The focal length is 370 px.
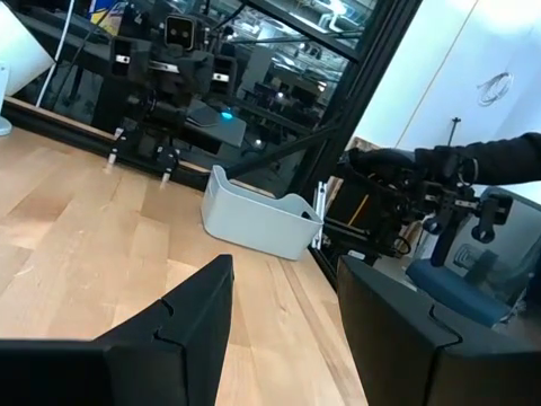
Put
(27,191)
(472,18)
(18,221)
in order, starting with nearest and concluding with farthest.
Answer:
(18,221)
(27,191)
(472,18)

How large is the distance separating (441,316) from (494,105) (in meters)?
3.635

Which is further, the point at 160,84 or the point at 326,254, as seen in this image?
the point at 326,254

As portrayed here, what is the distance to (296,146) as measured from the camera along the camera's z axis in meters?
0.756

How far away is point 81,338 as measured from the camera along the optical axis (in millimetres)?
292

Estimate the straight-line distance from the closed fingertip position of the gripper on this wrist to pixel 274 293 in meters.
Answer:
0.414

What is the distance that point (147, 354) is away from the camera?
0.141ft

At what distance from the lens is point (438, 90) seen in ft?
10.551

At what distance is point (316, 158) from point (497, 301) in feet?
6.568

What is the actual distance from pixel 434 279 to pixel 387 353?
2.346m

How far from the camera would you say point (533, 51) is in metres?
2.931

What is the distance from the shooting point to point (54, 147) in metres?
0.627

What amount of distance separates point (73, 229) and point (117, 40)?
0.293 m

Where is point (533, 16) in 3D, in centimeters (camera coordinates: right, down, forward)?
(206.0, -146.5, 297.5)

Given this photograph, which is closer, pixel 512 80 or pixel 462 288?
pixel 462 288

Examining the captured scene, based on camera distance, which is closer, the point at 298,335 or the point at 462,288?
the point at 298,335

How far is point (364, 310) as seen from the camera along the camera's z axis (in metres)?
0.086

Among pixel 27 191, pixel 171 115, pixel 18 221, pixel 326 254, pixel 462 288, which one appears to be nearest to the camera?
pixel 18 221

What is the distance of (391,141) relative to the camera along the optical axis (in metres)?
3.405

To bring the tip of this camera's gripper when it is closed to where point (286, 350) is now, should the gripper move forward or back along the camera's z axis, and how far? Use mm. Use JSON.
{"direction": "forward", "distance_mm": 298}

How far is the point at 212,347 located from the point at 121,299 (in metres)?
0.318

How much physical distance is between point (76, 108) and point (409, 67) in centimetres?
287.7

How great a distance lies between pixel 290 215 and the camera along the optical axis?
0.597 meters

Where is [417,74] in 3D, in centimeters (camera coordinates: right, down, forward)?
(124.7, -109.0, 317.9)

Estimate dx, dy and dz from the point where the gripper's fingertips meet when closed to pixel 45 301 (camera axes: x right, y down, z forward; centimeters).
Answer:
(-20.3, 6.7, 19.9)

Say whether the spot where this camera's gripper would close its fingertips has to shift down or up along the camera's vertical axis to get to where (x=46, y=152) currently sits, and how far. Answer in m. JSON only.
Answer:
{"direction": "up", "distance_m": 0.105}

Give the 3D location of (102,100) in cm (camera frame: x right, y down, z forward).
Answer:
(-49.7, -30.1, 104.7)
